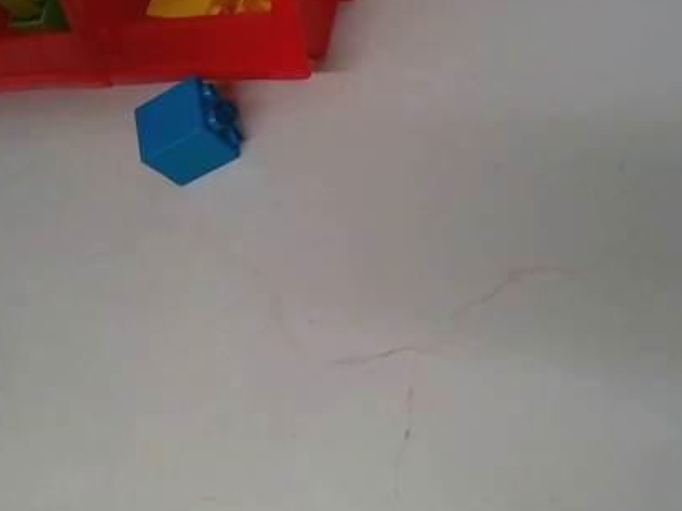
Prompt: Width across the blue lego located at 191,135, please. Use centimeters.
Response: roughly 5.3 cm

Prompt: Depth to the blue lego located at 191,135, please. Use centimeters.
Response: roughly 30.6 cm

